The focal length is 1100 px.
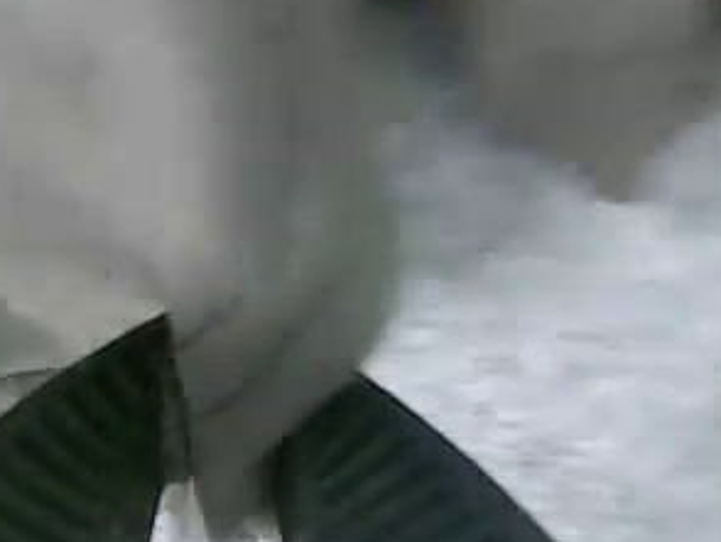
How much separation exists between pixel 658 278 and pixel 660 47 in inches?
1.71

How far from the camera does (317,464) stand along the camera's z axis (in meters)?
0.111

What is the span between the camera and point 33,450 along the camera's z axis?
0.106 metres

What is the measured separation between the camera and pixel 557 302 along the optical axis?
187 millimetres

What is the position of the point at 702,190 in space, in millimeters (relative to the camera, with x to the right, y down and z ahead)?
(54, -13, 177)

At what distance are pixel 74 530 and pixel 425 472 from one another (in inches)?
1.29

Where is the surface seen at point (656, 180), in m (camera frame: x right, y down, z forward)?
(0.046, -0.014, 0.176)

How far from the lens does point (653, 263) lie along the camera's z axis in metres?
0.184

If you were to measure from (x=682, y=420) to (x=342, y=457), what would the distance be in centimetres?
10.6

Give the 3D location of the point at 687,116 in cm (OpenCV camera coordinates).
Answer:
(5.0, -2.4, 17.0)

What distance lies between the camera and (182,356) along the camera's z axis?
4.91 inches

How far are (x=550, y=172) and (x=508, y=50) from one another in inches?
1.07

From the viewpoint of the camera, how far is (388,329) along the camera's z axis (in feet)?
0.613

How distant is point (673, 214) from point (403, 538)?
9.7 centimetres

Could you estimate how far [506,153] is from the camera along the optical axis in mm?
173

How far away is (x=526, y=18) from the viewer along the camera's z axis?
5.94 inches

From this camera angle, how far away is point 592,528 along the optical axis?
212mm
